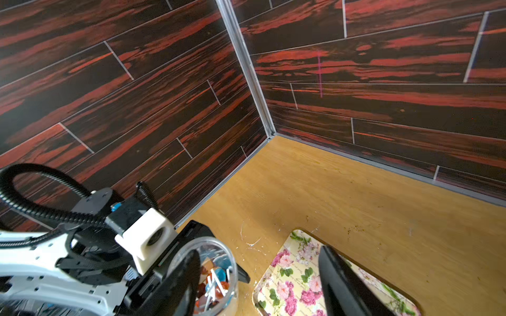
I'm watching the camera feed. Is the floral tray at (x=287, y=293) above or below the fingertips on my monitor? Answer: below
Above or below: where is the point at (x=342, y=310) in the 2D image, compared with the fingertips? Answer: below
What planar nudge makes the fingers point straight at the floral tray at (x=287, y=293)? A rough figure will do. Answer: right: 7 centimetres, down: 38 centimetres
